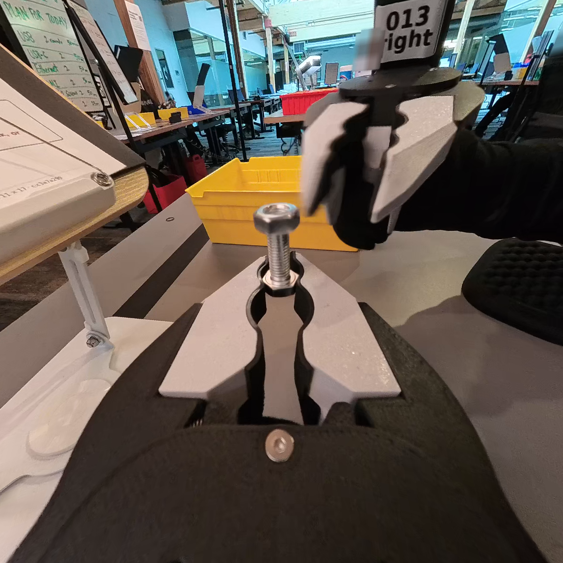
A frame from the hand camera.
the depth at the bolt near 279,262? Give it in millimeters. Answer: Roughly 103 millimeters.
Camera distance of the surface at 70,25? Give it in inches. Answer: Roughly 32.6 inches.
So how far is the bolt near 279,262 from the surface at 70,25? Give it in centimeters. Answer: Roughly 136.5 centimeters.
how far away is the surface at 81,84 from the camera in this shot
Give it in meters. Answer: Roughly 0.885 meters.
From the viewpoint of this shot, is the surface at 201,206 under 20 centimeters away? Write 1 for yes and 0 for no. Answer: 0
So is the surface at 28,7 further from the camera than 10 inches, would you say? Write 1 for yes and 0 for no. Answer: 1
